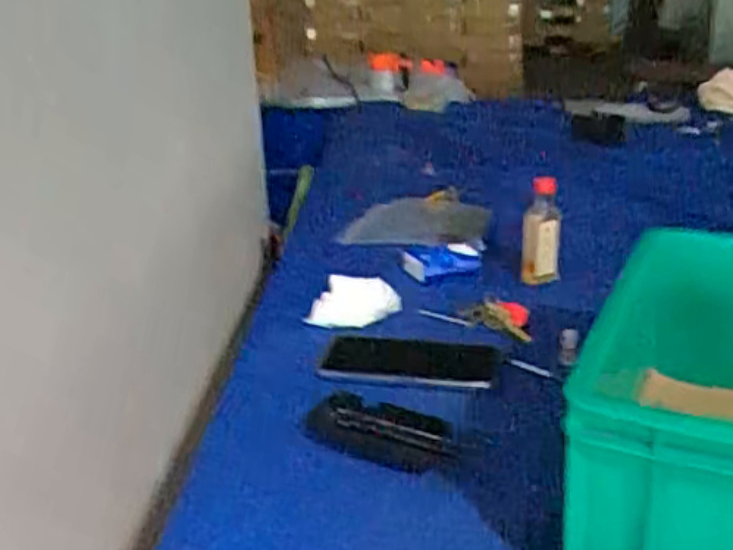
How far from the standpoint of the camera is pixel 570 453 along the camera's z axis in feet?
1.463

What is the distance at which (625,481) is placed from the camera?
0.442 m

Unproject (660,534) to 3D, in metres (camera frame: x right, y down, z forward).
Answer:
(0.164, 0.145, 0.451)

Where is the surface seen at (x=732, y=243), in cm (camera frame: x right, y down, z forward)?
(27.7, -2.4, 61.0)

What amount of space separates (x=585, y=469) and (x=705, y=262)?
0.255m

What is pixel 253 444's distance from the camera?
2.449 feet

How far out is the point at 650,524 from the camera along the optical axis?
1.479 feet

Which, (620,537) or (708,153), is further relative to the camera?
(708,153)

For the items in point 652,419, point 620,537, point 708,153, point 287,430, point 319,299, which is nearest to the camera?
point 652,419

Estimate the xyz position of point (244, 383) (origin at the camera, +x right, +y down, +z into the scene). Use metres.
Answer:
(-0.112, 0.099, 0.757)

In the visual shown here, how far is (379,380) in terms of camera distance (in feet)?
2.378

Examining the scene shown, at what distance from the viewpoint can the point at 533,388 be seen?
69.8 cm

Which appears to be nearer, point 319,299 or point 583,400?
point 583,400

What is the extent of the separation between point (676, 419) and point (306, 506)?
15.56 inches

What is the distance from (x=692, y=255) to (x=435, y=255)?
0.336m

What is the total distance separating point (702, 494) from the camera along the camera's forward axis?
16.82 inches

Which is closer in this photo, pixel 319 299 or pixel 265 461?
pixel 265 461

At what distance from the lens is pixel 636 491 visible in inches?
17.48

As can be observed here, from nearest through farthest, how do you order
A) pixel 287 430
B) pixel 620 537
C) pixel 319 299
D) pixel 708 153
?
pixel 620 537
pixel 287 430
pixel 319 299
pixel 708 153

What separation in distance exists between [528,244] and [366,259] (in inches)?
7.29

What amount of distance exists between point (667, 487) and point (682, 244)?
0.801ft

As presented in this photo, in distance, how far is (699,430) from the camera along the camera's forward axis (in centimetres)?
41.0

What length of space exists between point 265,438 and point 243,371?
6.9cm
